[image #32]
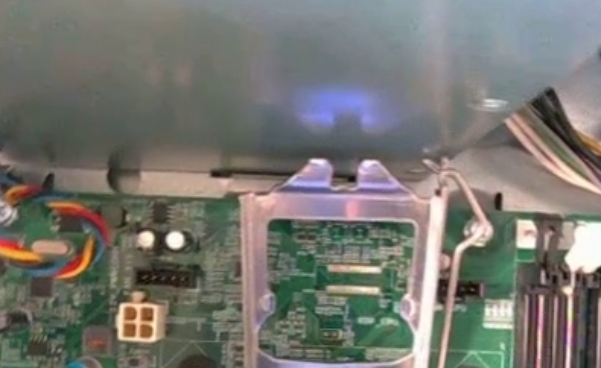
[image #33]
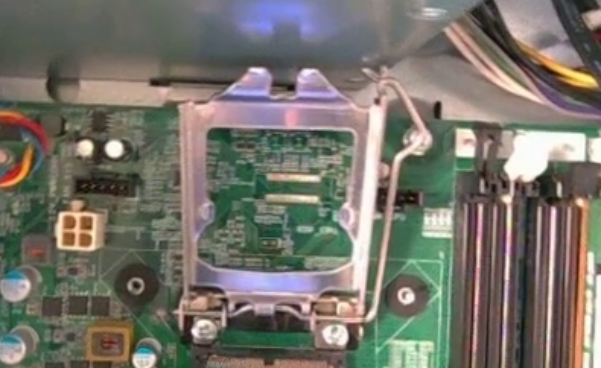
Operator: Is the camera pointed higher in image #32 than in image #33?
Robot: yes
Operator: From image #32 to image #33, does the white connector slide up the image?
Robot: yes
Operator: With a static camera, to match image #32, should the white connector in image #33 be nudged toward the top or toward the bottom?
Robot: toward the bottom
